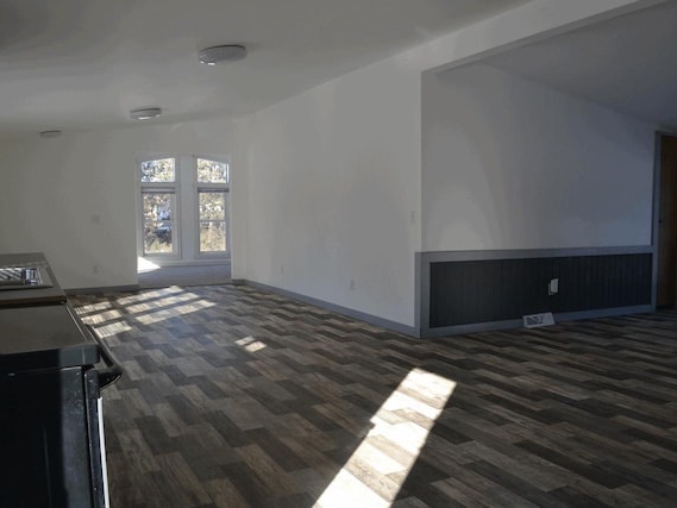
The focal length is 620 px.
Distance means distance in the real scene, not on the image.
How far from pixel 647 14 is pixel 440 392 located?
10.1 feet

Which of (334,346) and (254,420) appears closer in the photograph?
(254,420)

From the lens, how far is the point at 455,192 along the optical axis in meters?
5.76

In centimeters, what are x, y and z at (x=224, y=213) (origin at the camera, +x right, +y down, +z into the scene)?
(-249, -88, 1355)

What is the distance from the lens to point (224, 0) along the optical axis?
343cm

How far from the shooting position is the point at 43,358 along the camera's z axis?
3.87 ft

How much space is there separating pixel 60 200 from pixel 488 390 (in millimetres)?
6696

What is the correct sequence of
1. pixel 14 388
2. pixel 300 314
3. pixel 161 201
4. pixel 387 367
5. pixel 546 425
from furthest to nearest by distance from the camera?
pixel 161 201 → pixel 300 314 → pixel 387 367 → pixel 546 425 → pixel 14 388

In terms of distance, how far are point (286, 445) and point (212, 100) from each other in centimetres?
491

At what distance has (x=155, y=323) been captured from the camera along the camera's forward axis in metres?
6.38

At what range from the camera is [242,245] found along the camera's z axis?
31.9 ft

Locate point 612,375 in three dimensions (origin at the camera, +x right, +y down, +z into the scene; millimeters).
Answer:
(1976, 877, 4517)

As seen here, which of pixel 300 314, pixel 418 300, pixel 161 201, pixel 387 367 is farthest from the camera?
pixel 161 201

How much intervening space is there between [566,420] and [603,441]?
0.33 m

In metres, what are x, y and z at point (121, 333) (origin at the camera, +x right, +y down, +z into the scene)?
(-2.04, 0.75, 5.85)

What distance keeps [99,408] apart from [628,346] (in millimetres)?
5232

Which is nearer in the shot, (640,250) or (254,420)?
(254,420)

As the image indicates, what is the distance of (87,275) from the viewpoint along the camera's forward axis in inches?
341

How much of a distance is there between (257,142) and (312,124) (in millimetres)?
1885

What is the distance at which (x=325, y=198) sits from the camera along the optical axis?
7163 mm

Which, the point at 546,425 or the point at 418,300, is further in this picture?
the point at 418,300

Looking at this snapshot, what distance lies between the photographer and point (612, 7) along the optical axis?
12.3ft

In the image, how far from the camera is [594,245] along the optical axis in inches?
269
